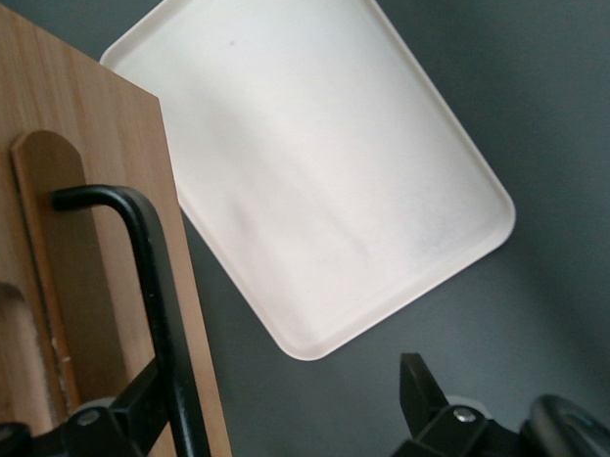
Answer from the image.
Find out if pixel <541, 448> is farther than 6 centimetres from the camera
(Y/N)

Y

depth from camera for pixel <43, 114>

14.6 centimetres, roughly.

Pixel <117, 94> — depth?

It's about 19.8 centimetres away.

